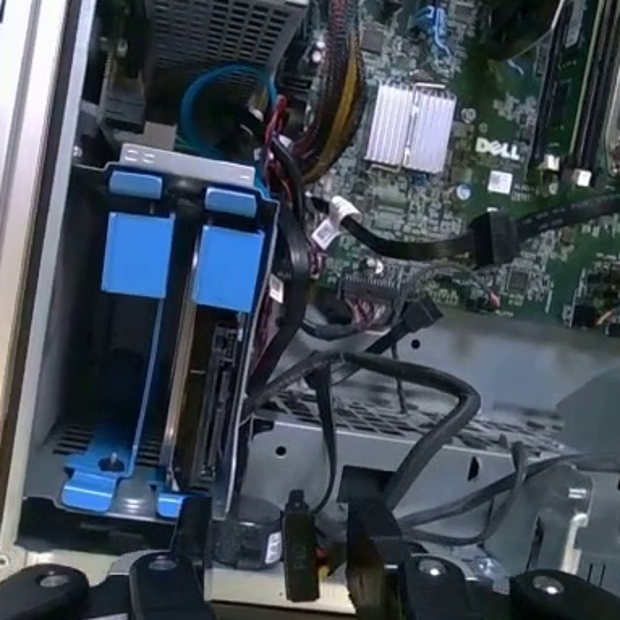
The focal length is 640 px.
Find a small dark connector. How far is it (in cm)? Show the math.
Location: (496, 238)
Opposite edges: (491, 211), (497, 264)
Span in pixels = √((497 - 491)² + (264 - 211)²) = 53 px
Actual span ≈ 2.9 cm
Depth = focal length · actual span / span in pixels = 640 · 2.9 / 53 = 35.0 cm
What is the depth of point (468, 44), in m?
0.347
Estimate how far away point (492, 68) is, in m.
0.349
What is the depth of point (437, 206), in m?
0.354
